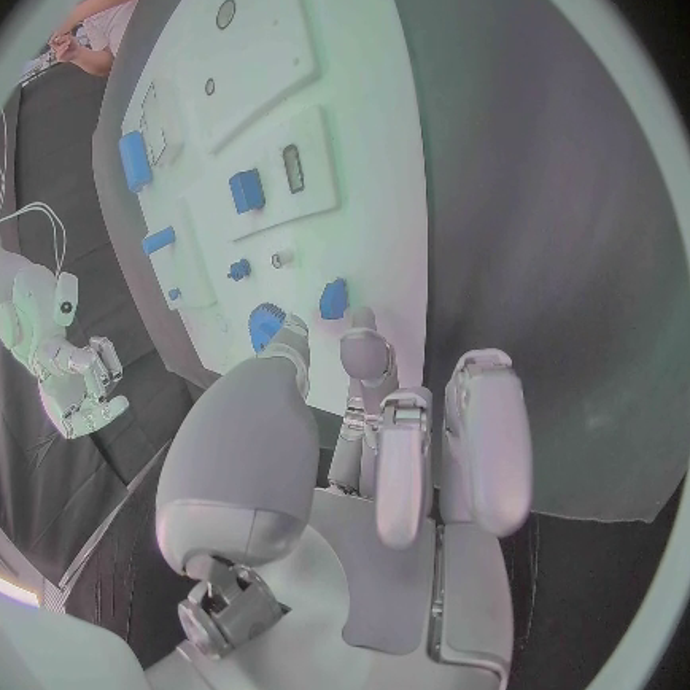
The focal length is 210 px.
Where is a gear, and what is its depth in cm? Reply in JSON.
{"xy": [266, 325], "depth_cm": 19.5}
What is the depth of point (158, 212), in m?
0.214
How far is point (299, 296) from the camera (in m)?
0.177
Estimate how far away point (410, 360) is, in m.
0.153
